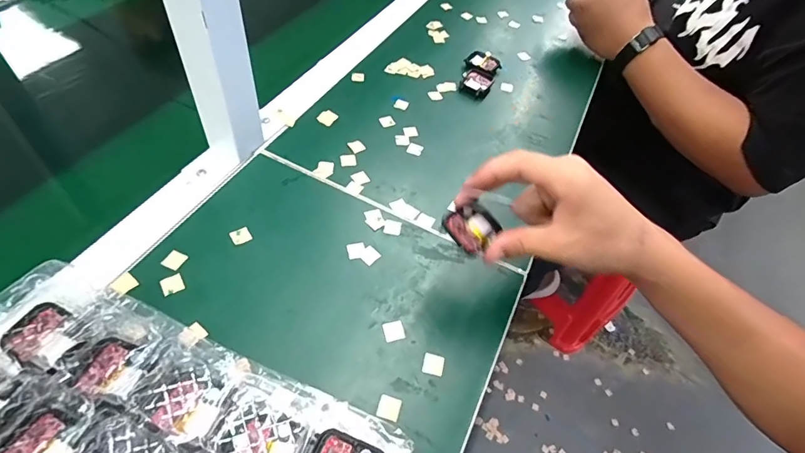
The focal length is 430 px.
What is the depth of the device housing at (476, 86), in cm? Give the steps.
Endpoints: (462, 76), (490, 90)
Physical size ≈ 4.1 cm
Apparent size = √((490 − 462)² + (90 − 76)²) = 31 px
Distance from the camera = focal length × physical size ÷ apparent size = 430 × 4.1 ÷ 31 = 56.9 cm
